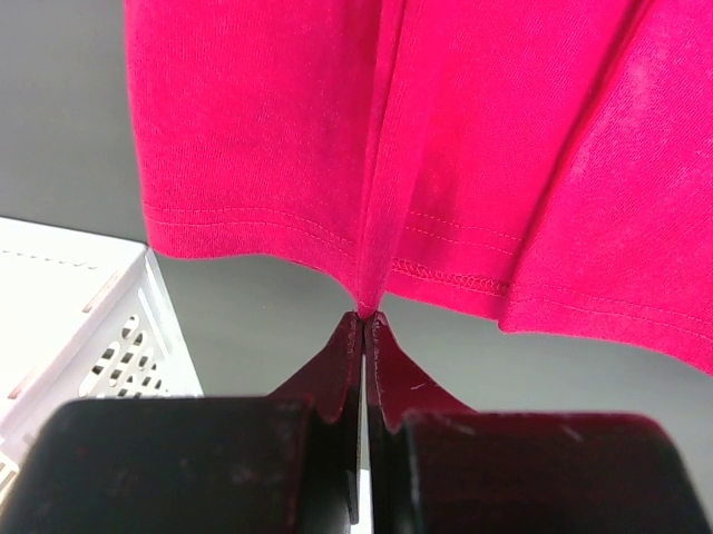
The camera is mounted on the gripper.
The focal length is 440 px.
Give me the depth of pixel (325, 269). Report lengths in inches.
6.5 in from the camera.

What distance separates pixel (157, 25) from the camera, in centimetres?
It's about 11.5 cm away.

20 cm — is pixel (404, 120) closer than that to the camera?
Yes.

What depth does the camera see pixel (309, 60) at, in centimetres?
Close to 12.1 cm.

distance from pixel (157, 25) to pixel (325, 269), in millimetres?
About 92 mm, straight-line.

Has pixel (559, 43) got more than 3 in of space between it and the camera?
Yes.

